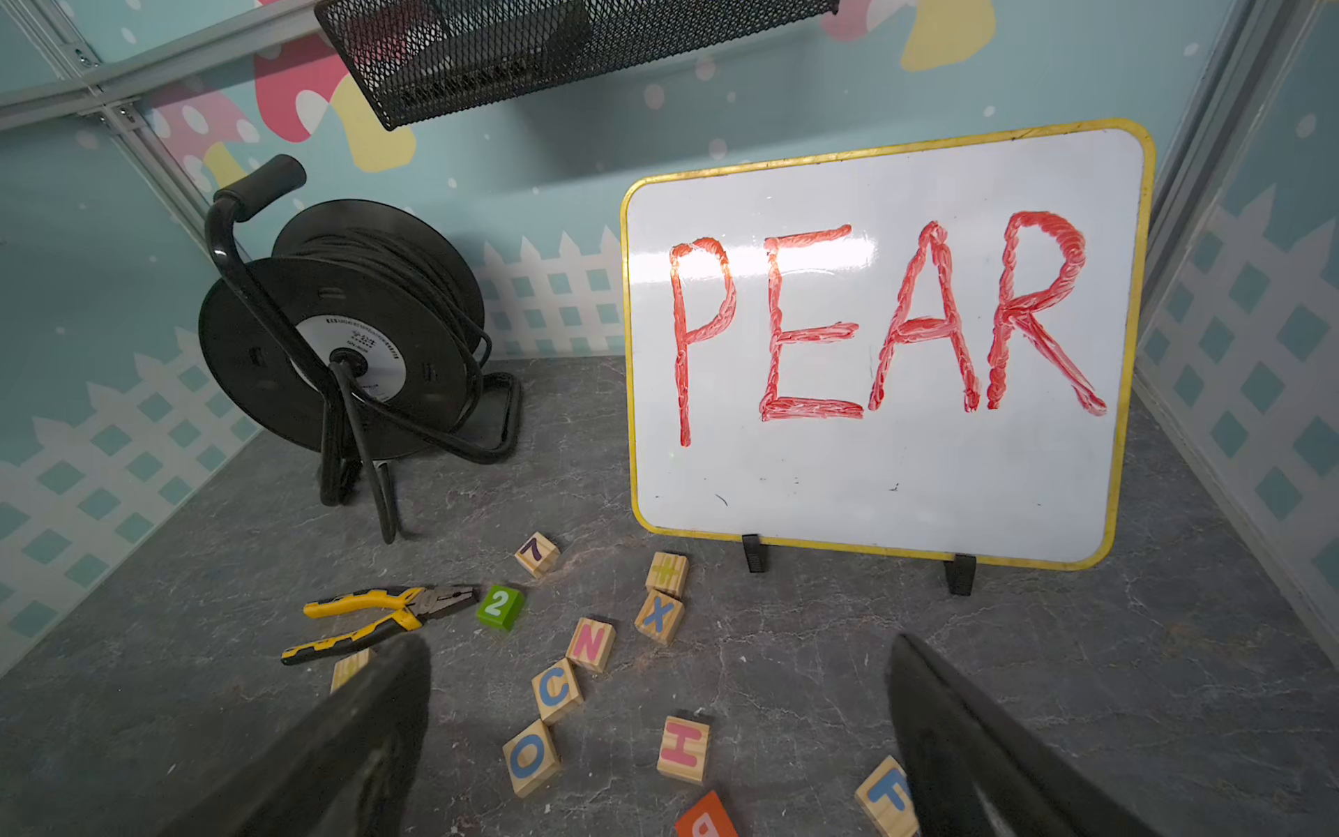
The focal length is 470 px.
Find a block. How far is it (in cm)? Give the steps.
Location: (527, 754)
Edge pixels: (510, 774), (552, 742)
Apparent size = sqrt((552 - 510)**2 + (774 - 742)**2) = 53 px
Actual size ~ 3.5 cm
Distance from the camera = focal length * actual size / apparent size = 470 * 3.5 / 53 = 31.0 cm
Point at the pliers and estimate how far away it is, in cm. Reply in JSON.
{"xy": [425, 602], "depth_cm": 42.8}
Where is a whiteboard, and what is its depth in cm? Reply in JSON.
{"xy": [927, 478], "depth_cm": 35.4}
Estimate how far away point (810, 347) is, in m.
0.362
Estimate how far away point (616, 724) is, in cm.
34.1
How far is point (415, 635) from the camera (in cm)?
42.1
